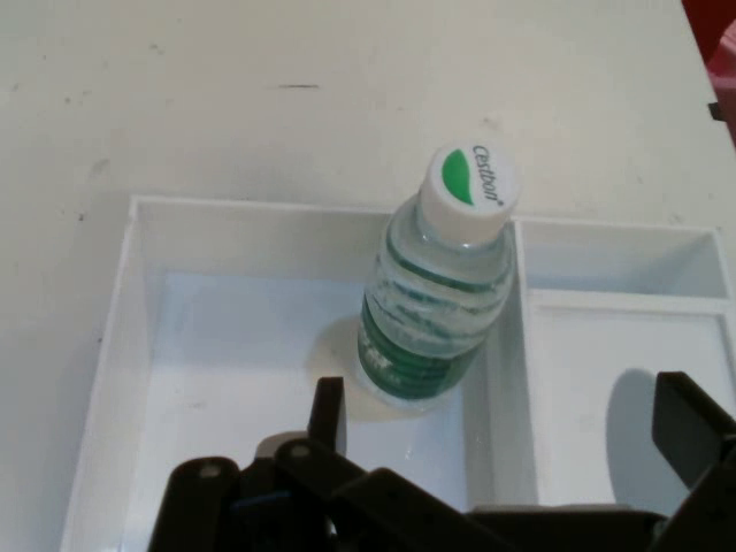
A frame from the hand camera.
How much farther than the box located at (x=127, y=345) is point (x=570, y=51) from the camera? Round it.
Answer: 0.18 meters
In this image, which is closer: point (x=170, y=89) or point (x=385, y=368)?
Answer: point (x=385, y=368)
Would you say point (x=657, y=52) or point (x=623, y=493) is farther from the camera?
Answer: point (x=657, y=52)
quick q: point (x=86, y=289) under 0.74 meters from the cam? True or false?
Answer: true
How far does the camera sit from point (x=61, y=316)? Round it.
Answer: 0.39 meters
